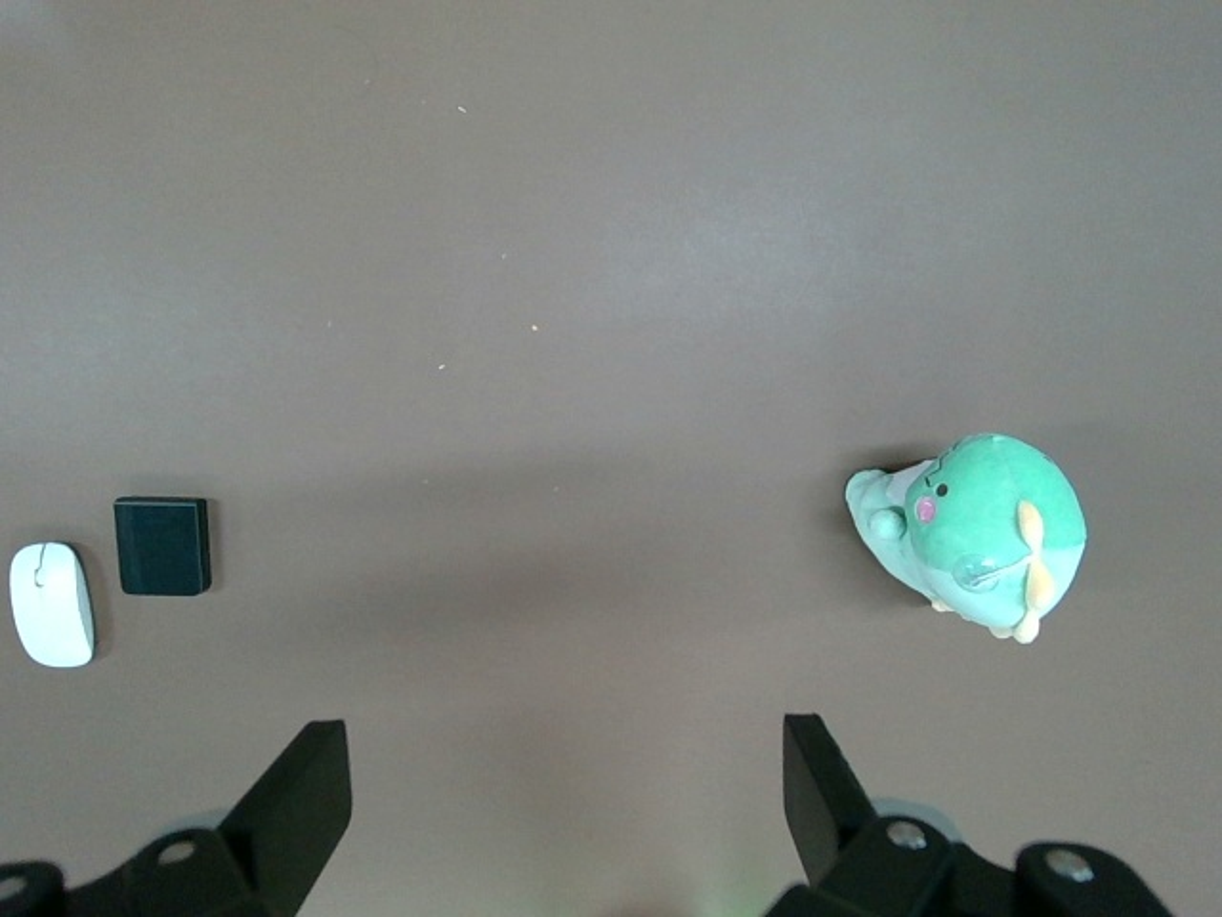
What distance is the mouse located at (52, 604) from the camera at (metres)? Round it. Close to 0.63 metres.
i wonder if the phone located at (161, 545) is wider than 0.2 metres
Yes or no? No
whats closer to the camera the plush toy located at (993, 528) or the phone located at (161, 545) That would be the plush toy.
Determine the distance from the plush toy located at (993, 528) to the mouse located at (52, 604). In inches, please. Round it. 29 inches
